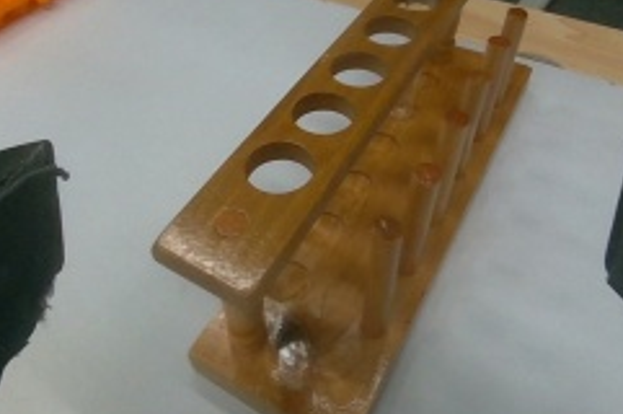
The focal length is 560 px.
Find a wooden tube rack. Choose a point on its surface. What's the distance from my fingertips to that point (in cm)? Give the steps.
Where the fingertips would meet: pixel (320, 164), depth ≈ 11.2 cm
Wooden tube rack: pixel (270, 252), depth ≈ 15.7 cm
Ahead = object depth - fingertip depth = 15.7 - 11.2 = 4.5 cm
Right of the fingertips ≈ -1.0 cm
Down from the fingertips ≈ 2.7 cm
Total distance = √(ahead² + right² + down²) = √(4.5² + (-1.0)² + 2.7²) = 5.3 cm
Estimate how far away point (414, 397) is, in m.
0.21
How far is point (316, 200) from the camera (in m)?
0.17
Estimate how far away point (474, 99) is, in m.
0.23
